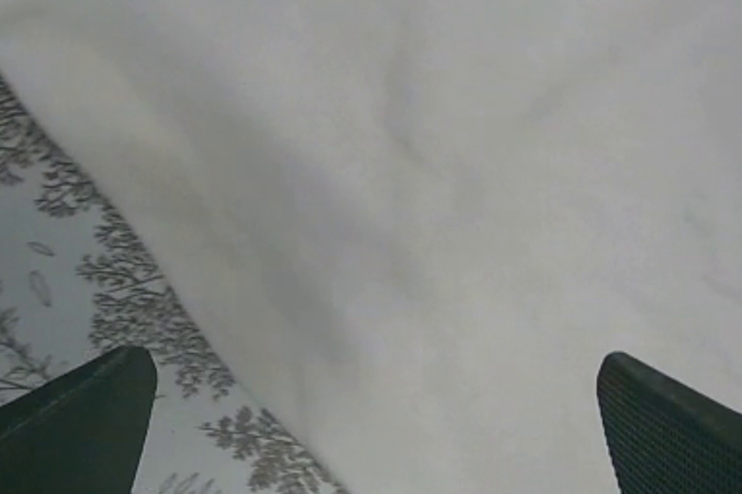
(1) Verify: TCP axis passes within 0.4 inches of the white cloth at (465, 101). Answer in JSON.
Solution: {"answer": false}
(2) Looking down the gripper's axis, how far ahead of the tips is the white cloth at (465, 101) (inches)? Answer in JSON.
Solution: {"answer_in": 3.3}
